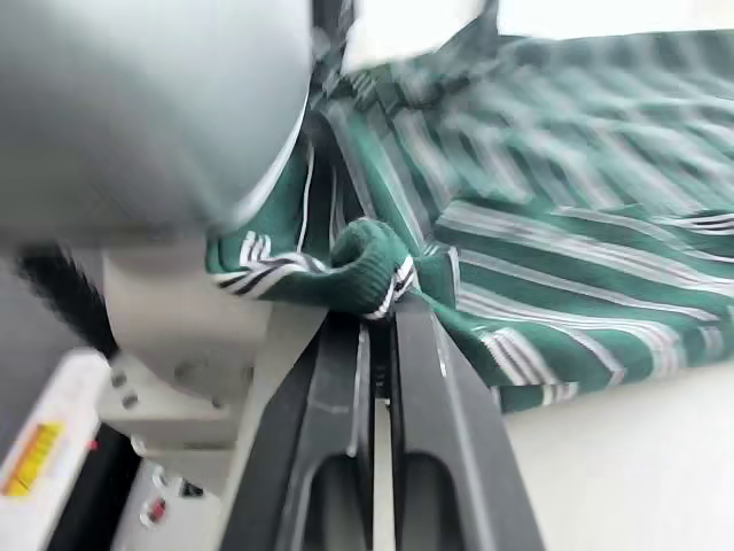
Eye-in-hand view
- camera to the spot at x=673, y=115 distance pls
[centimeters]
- About 21.9cm.
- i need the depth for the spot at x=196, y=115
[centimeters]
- 10.4cm.
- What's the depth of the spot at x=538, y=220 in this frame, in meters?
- It's 0.163m away.
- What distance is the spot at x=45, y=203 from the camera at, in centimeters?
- The spot at x=45, y=203 sits about 10.1cm away.
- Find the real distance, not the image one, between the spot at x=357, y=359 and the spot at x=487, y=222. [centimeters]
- Approximately 11.9cm.
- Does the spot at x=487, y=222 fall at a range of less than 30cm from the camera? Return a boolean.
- True
